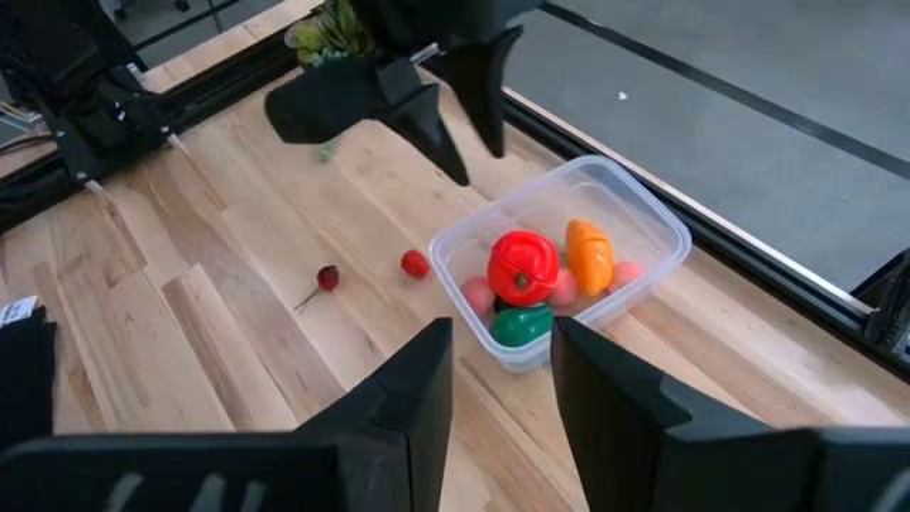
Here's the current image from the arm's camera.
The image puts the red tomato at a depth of 35.4 centimeters.
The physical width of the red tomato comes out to 5.3 centimeters.
